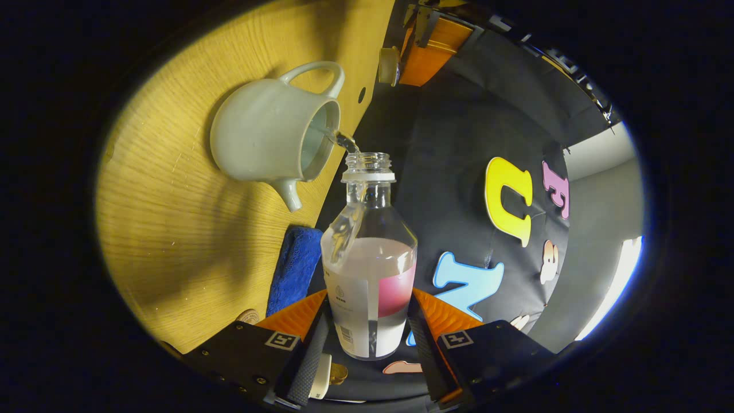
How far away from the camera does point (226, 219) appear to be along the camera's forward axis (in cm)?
12.8

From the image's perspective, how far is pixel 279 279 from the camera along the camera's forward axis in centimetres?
26.1

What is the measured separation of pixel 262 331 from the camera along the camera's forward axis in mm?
60

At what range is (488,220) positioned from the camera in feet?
1.648

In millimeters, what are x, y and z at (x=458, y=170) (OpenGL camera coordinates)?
(284, 147, -508)

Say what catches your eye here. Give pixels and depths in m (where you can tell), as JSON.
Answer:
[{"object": "bottle", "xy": [370, 275], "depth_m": 0.085}, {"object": "table", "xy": [172, 241]}, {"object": "open teapot", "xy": [261, 137], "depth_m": 0.074}]

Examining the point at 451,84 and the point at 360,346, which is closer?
the point at 360,346

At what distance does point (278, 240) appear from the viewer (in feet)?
0.867

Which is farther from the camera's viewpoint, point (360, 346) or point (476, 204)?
point (476, 204)

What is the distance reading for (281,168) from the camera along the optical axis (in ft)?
0.285

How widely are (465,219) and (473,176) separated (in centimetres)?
16.4

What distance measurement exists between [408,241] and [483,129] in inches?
26.32

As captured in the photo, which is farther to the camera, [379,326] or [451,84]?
[451,84]

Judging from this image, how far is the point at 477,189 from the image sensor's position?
1.660 feet

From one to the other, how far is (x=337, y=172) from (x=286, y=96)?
427mm

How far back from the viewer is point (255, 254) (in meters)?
0.197

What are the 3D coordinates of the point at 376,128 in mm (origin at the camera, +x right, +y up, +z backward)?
(25, 289, -507)

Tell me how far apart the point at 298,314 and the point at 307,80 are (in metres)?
0.258
